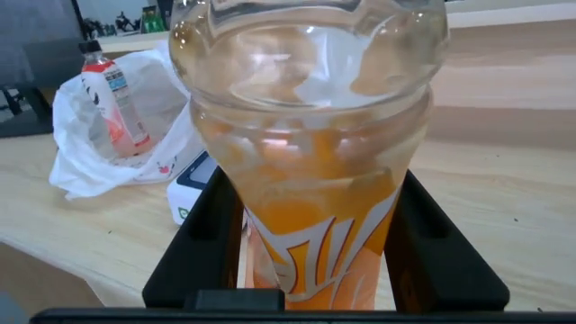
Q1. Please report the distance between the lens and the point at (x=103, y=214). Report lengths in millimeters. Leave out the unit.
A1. 439

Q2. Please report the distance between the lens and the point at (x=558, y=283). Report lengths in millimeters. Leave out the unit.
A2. 254

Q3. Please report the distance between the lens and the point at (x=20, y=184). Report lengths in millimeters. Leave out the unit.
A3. 587

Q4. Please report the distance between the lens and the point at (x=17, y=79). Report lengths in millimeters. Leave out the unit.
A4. 791

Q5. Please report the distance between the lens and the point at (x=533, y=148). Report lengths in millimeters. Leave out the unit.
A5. 403

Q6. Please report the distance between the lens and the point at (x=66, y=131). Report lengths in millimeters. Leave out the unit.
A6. 518

